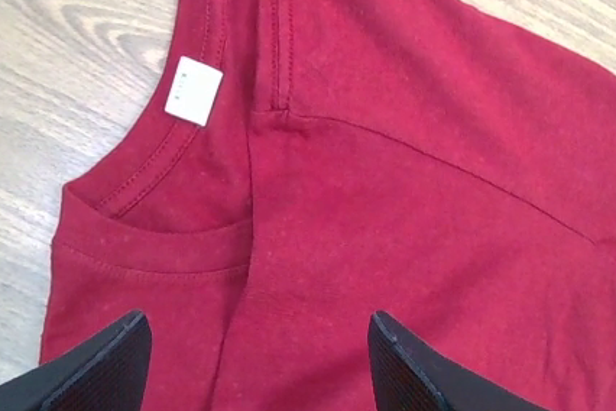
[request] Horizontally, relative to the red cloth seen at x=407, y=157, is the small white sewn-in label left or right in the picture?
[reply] Left
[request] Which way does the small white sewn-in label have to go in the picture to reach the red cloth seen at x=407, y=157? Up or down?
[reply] Down
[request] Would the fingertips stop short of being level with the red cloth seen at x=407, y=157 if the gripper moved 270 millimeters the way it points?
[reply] No
